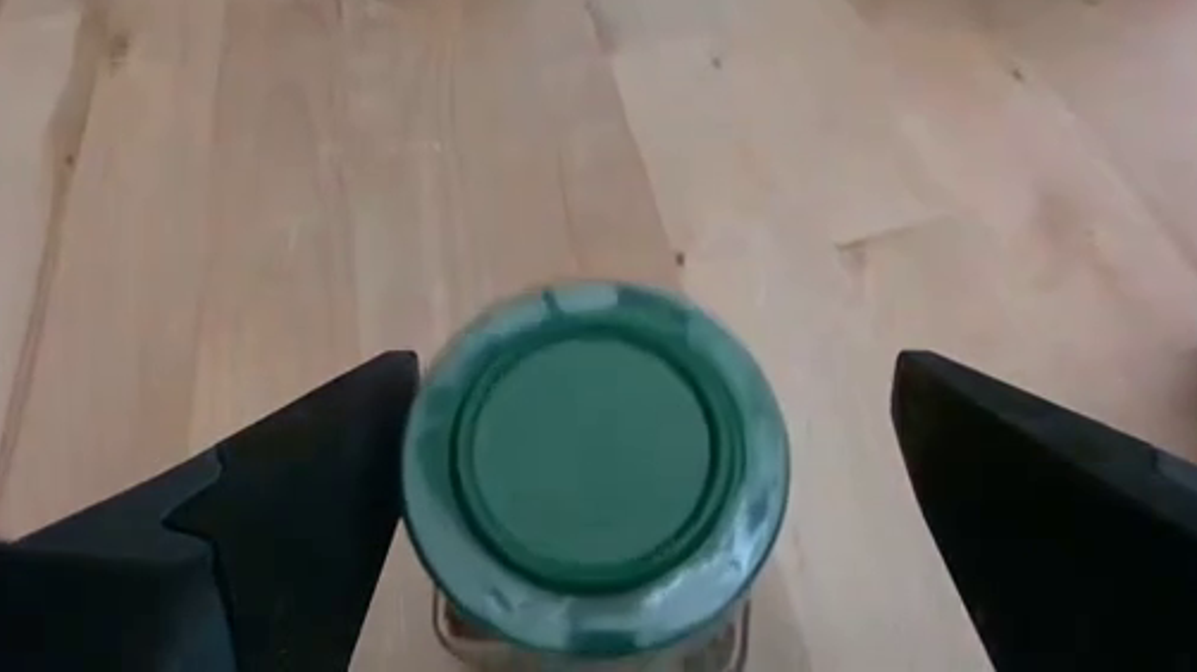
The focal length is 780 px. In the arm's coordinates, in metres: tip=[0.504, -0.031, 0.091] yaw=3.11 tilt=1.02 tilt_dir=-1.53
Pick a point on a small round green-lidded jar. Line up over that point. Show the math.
Small round green-lidded jar: pixel (597, 458)
Spot straight below the gripper: (659, 374)
Offset right in the image ≈ -0.007 m
Offset up in the image ≈ -0.017 m
Image right, in the arm's axes = (cos(yaw), sin(yaw)) = (cos(3.11), sin(3.11)) = (-1.000, 0.032)
Image up, in the arm's axes = (-sin(yaw), cos(yaw)) = (-0.032, -1.000)
Move = offset right × image right + offset up × image up = -0.007 × (-1.000, 0.032) + (-0.017) × (-0.032, -1.000) = (0.008, 0.017) m
New position = tip + move = (0.504, -0.031) + (0.008, 0.017) = (0.512, -0.014) m
Distance to move = √(0.008² + 0.017²) = 0.019 m
Lined up to begin with (within 0.02 m)? 0.019 < 0.02, so yes
